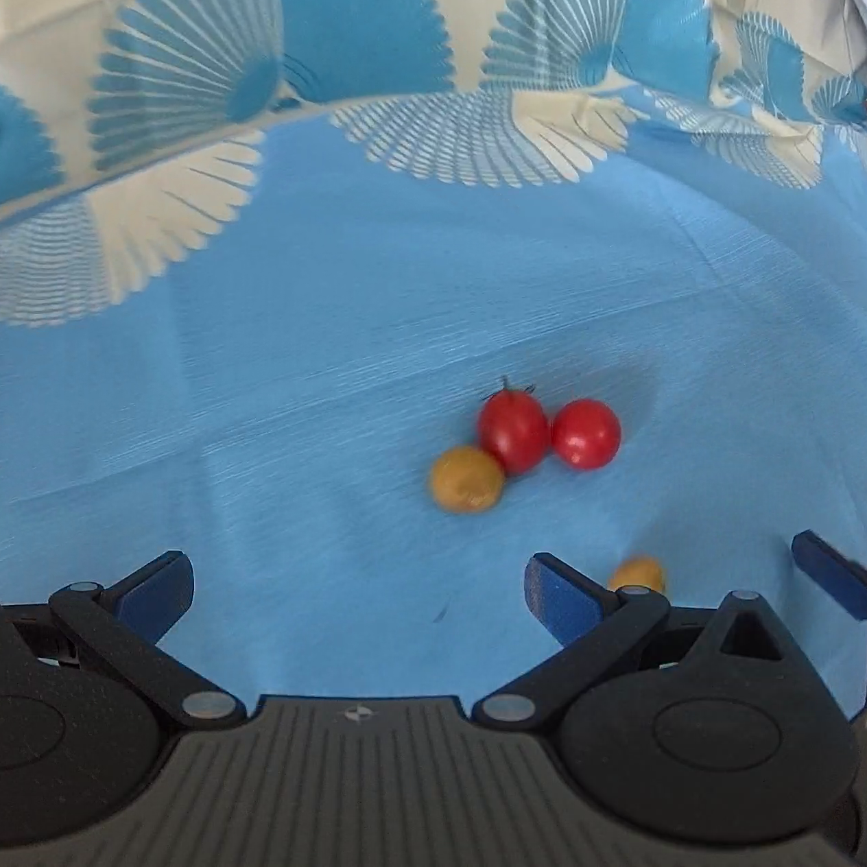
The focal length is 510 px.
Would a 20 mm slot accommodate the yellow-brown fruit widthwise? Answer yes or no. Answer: no
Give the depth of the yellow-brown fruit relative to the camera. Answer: The camera sees the yellow-brown fruit at a depth of 191 mm.
